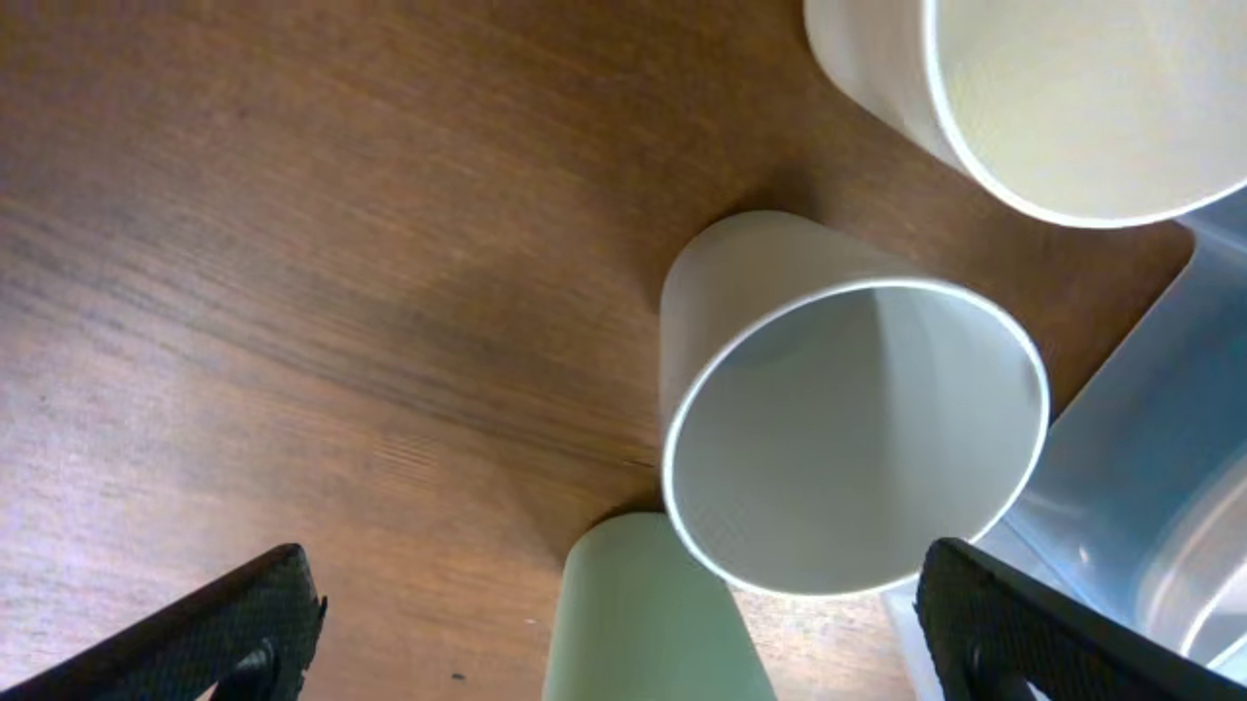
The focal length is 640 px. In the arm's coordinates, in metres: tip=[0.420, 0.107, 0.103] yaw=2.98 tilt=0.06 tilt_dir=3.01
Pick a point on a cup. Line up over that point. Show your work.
Cup: pixel (854, 388)
Spot straight below the gripper: (601, 302)
Offset right in the picture ≈ 0.071 m
Offset up in the picture ≈ -0.015 m
Picture right, in the arm's axes = (cos(yaw), sin(yaw)) = (cos(2.98), sin(2.98)) = (-0.987, 0.161)
Picture up, in the arm's axes = (-sin(yaw), cos(yaw)) = (-0.161, -0.987)
Move = offset right × picture right + offset up × picture up = 0.071 × (-0.987, 0.161) + (-0.015) × (-0.161, -0.987) = (-0.068, 0.026) m
Target = tip + move = (0.420, 0.107) + (-0.068, 0.026) = (0.352, 0.133) m
Length of the move = √((-0.068)² + 0.026²) = 0.073 m
Lined up before moving (within 0.02 m)? 0.073 ≥ 0.02, so no
